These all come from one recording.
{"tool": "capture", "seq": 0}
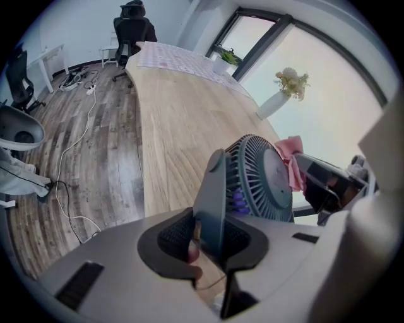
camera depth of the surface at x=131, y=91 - 1.07 metres
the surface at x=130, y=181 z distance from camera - 0.71 metres
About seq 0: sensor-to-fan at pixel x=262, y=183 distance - 0.09 metres
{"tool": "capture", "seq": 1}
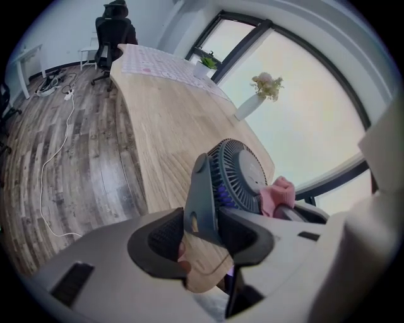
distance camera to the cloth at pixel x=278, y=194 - 0.11 metres
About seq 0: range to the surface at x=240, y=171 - 0.10 metres
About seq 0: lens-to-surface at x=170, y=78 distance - 0.24 metres
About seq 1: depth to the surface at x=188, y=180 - 0.18 metres
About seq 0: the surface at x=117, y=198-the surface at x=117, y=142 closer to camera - the surface at x=117, y=198
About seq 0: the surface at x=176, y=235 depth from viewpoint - 0.08 metres
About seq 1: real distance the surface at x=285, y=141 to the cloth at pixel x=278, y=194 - 0.99 metres
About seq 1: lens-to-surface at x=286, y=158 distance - 0.77 metres
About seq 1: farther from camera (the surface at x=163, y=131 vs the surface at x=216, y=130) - the surface at x=216, y=130
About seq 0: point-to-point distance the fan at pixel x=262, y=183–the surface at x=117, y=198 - 0.96 metres
